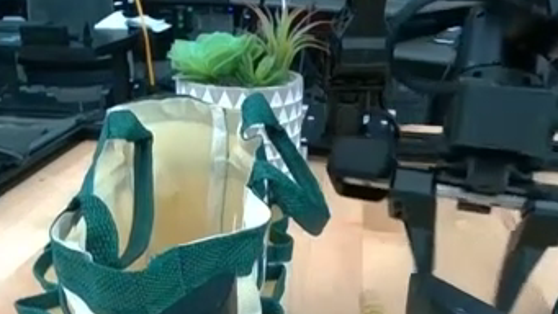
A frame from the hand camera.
i'm wondering: would 0.3 metres forward leave the fingertips short of the white patterned pot at 283,94? (yes/no)
yes
Is the white patterned pot at 283,94 offset from the gripper's forward axis by at most 0.05 metres? (yes/no)
yes
